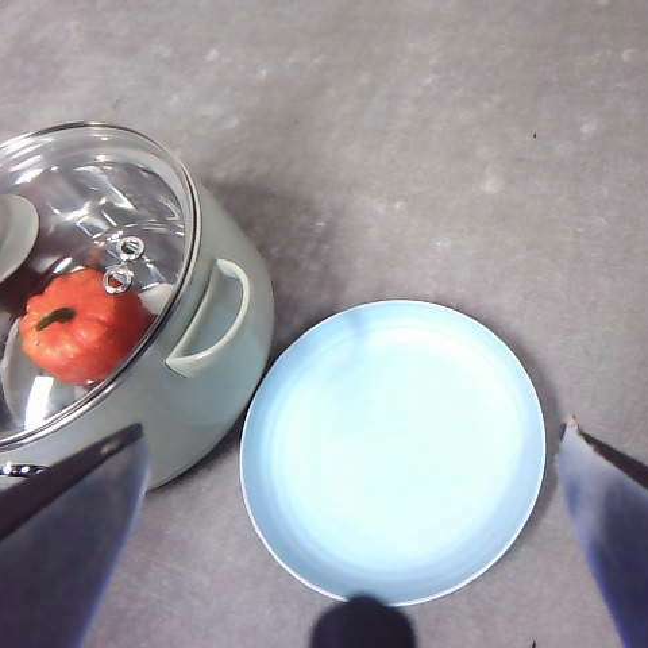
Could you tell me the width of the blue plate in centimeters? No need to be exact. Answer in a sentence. To fit around the blue plate, the fingers should spread 20 cm.
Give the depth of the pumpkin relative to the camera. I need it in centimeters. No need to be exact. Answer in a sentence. The depth of the pumpkin is 40 cm.
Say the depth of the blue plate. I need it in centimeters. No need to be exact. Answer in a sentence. The depth at the blue plate is 41 cm.
